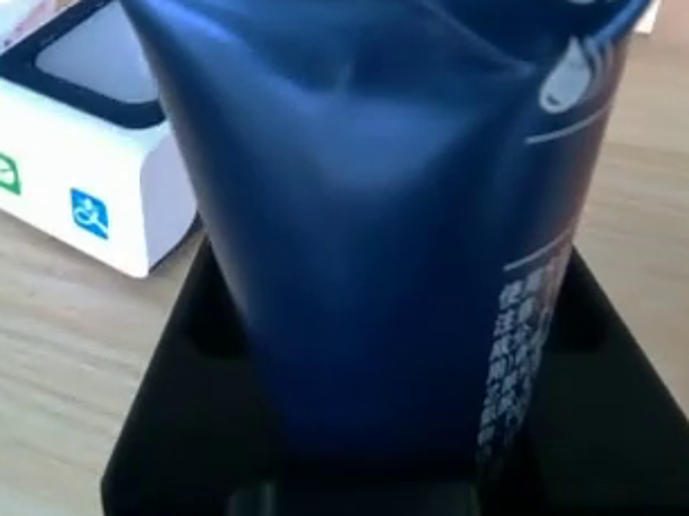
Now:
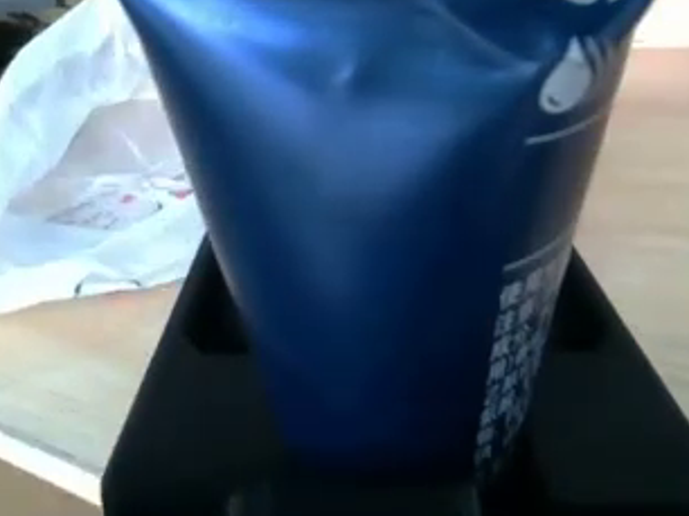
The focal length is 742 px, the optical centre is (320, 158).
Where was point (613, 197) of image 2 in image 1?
hidden
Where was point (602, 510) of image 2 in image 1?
on the gripper
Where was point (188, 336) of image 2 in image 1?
on the gripper
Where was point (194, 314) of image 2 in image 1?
on the gripper
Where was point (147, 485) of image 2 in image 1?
on the gripper
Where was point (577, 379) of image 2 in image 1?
on the gripper
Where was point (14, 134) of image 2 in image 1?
out of view
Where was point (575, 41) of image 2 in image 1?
on the gripper
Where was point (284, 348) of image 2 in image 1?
on the gripper
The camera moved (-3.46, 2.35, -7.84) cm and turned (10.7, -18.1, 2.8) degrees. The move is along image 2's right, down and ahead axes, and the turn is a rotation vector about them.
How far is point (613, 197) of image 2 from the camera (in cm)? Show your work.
Same point in image 1: hidden, so can't triangulate
Depth by eye ≈ 41.3 cm
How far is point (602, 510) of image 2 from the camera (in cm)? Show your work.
Same point in image 1: it moves with the camera, so can't triangulate
Depth by eye ≈ 6.4 cm
